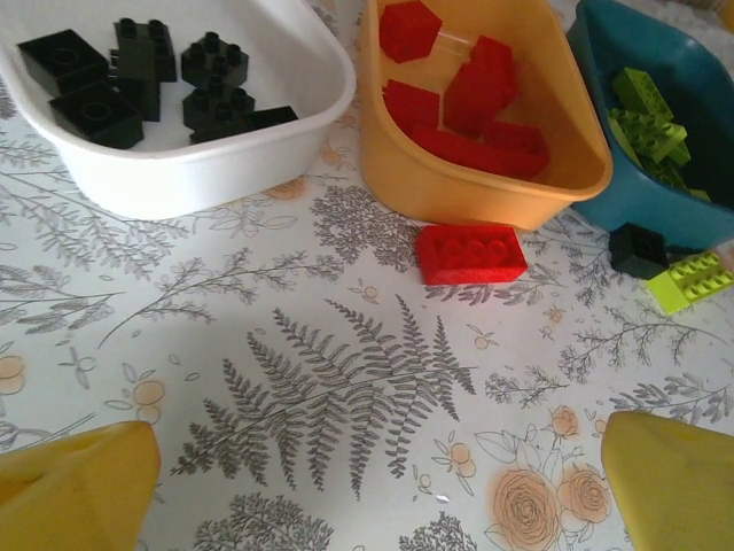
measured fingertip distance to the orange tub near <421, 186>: 18.9 centimeters
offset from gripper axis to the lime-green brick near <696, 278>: right: 24.0 centimeters, down: 7.3 centimeters
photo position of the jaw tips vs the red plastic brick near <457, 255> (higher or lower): lower
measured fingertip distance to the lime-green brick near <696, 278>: 33.8 centimeters
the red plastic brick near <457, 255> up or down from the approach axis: down
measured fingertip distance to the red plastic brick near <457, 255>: 19.0 centimeters
